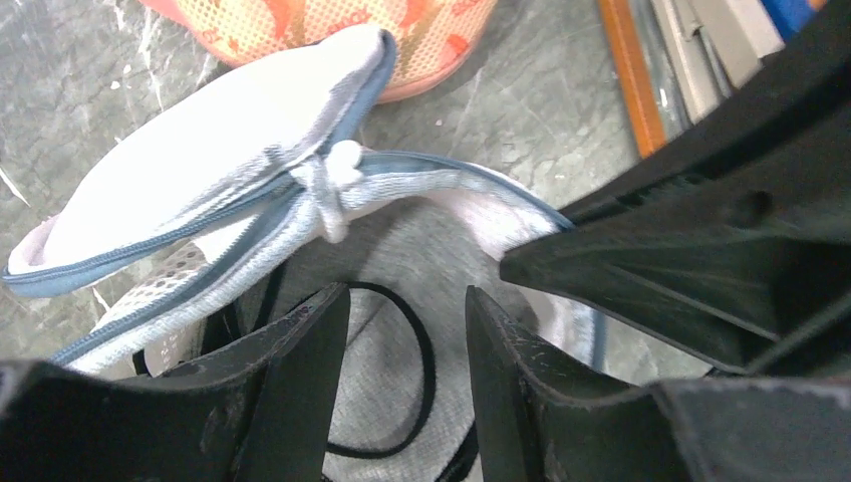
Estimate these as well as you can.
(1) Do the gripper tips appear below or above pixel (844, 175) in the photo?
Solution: below
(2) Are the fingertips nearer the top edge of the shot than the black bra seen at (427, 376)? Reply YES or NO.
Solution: YES
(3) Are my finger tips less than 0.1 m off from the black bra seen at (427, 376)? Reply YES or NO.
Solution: YES
